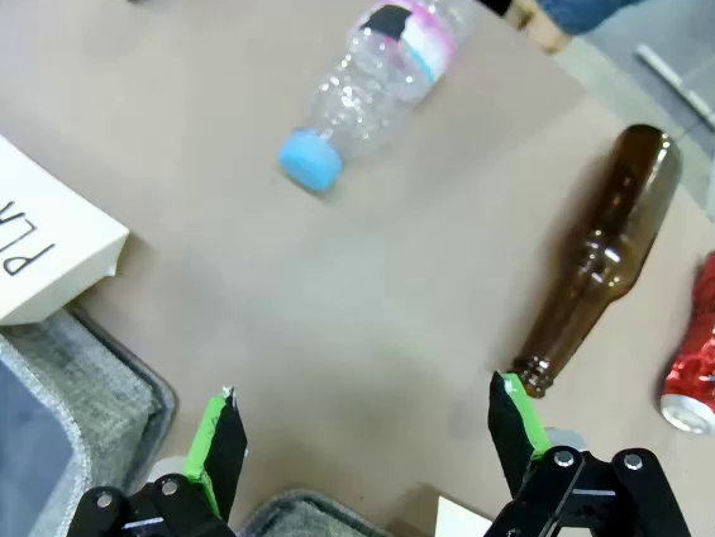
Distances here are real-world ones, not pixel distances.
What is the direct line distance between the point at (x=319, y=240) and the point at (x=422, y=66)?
A string stretched from the point at (x=319, y=240) to the point at (x=422, y=66) would measure 4.5in.
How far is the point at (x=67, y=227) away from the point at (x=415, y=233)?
The 3D distance between the point at (x=67, y=227) and the point at (x=415, y=233) comes to 7.4in.
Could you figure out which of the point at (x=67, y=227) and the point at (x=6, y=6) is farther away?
Seen from the camera, of the point at (x=67, y=227) and the point at (x=6, y=6) the further one is the point at (x=6, y=6).
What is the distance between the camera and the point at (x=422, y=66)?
The depth of the point at (x=422, y=66) is 9.3in.
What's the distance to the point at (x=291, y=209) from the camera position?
From the viewpoint of this photo, the point at (x=291, y=209) is 10.2in away.
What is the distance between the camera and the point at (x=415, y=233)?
Along the camera's viewing axis, the point at (x=415, y=233) is 10.5in out.
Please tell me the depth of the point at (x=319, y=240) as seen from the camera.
The distance between the lens and the point at (x=319, y=240) is 10.1in.
